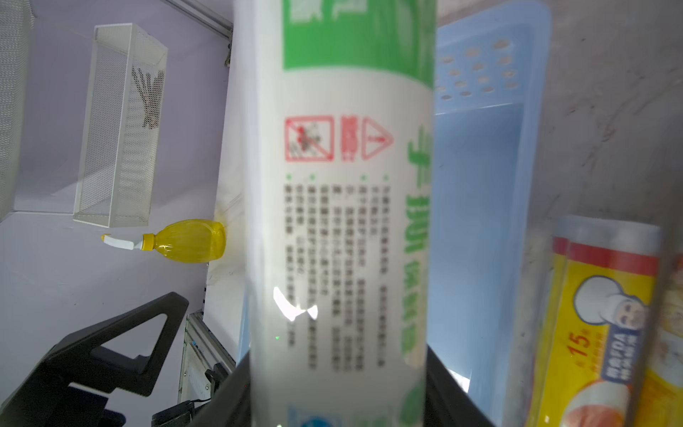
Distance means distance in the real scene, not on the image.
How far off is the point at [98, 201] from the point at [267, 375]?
63.2 centimeters
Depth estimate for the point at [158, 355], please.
18.7 centimeters
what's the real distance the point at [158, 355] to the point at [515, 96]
33.0 centimeters
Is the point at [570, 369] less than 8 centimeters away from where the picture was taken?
no
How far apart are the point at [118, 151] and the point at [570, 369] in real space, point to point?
59.4 centimeters
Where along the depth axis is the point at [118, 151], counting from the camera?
40.5 centimeters
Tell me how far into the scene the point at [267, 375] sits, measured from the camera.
6.1 centimeters
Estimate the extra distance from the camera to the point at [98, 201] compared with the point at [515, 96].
30.5 centimeters
